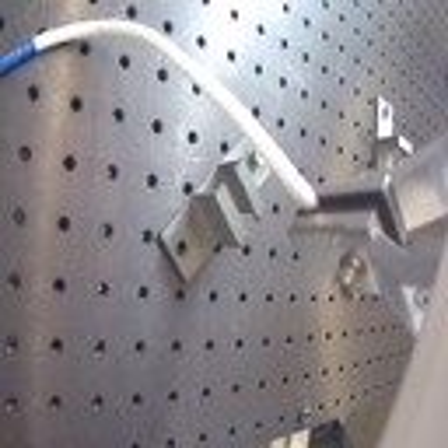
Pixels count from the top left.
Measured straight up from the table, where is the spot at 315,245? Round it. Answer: about 11 centimeters
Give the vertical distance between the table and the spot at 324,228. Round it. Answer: about 12 centimeters
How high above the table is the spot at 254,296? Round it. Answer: about 0 centimeters
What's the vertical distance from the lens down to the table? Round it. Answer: about 20 centimeters
